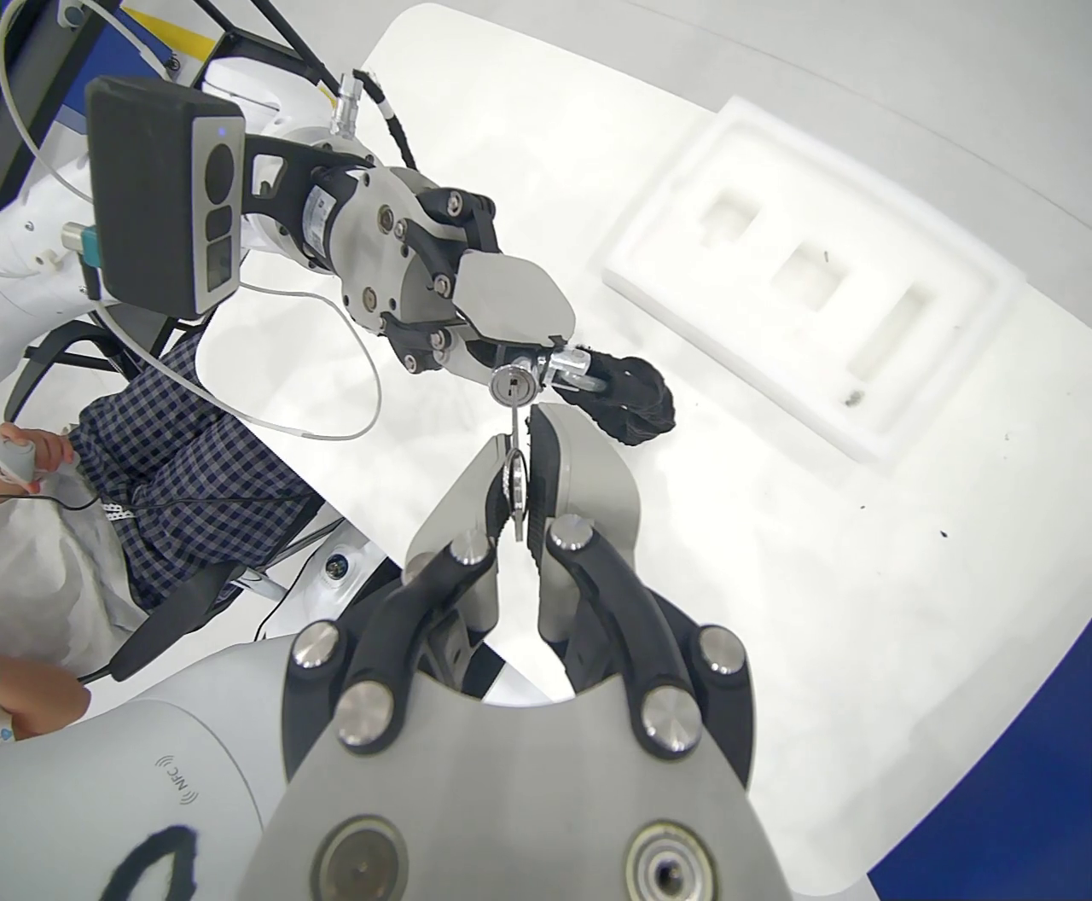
Operator: To pick up the white foam tray, how wide is it across? No need to be exact. Tell me briefly.
Robot: My estimate is 21 cm.
Operator: how big is the white foam tray lengthwise
No need to be exact. Tell me briefly.
Robot: 32 cm end to end.
